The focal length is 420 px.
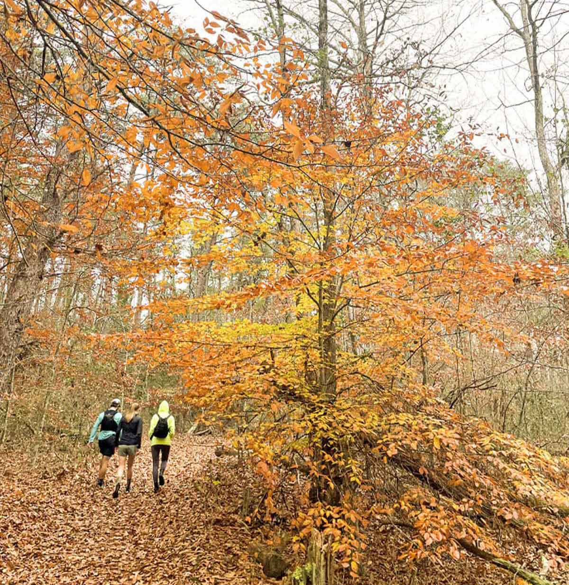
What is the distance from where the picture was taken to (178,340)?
19.7 ft

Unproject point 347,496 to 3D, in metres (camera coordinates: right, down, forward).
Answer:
(0.91, 2.94, 6.00)

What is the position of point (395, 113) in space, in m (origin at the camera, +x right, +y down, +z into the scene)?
(2.11, -3.40, 7.90)

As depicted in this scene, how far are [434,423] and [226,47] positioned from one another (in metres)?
5.19

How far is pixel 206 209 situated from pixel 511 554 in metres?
7.07

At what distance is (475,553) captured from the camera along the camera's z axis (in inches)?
230

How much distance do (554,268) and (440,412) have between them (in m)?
2.64

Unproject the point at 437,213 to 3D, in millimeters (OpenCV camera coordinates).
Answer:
(2646, -1370, 7184)

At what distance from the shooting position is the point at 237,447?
21.0ft

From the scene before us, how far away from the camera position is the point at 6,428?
9867mm

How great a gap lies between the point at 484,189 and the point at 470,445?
829 centimetres

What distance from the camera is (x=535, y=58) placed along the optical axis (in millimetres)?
11633

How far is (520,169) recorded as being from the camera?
7.95 metres

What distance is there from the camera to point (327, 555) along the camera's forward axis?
4.91 meters

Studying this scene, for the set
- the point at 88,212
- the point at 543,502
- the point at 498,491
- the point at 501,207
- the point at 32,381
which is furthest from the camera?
the point at 501,207

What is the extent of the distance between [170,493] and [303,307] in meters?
5.07

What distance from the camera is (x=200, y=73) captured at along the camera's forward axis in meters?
2.47

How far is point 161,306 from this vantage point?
628 cm

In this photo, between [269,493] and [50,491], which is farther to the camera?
[50,491]

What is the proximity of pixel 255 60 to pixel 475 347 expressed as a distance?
8.05m

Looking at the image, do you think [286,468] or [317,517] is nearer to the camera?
[317,517]

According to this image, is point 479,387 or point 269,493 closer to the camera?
point 269,493

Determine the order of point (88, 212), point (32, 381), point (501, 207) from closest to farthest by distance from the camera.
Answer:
point (88, 212) < point (32, 381) < point (501, 207)
